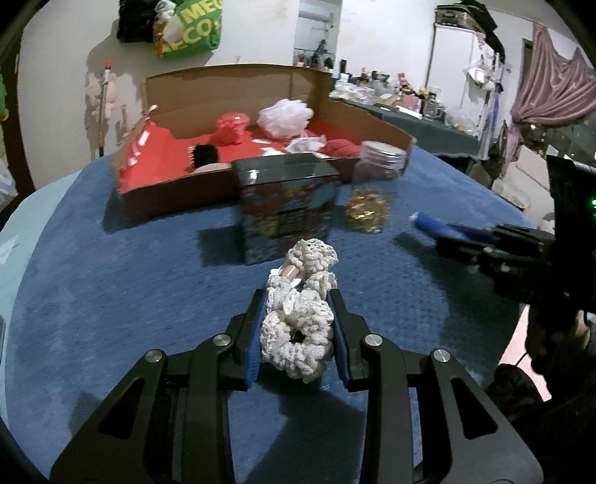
Operator: Less than 3 inches between the lens and the spot at pixel x=225, y=311?
Robot: no
Operator: How far away from the viewer does the spot at pixel x=336, y=344 sit in inches?
Robot: 3.4 inches
Operator: depth check: the spot at pixel x=186, y=324 beyond the spot at pixel x=352, y=380?
Robot: yes
Operator: Camera distance of the spot at pixel x=171, y=124 in inches?
Robot: 13.3 inches
Operator: What's the camera depth reading for the spot at pixel x=354, y=266 in inches?
Robot: 6.7 inches
Operator: Could you estimate how far the spot at pixel x=491, y=240 is from the camera in inches?
Robot: 5.8 inches
